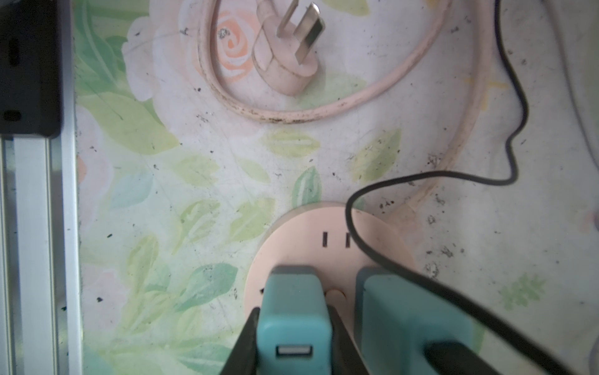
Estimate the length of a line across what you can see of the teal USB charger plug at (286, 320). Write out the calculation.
True span ≈ 2.5 cm
Edges: (258, 320), (330, 320)
Apparent span = 330 − 258 = 72 px
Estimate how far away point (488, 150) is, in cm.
14.5
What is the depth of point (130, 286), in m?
0.140
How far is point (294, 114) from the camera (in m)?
0.135
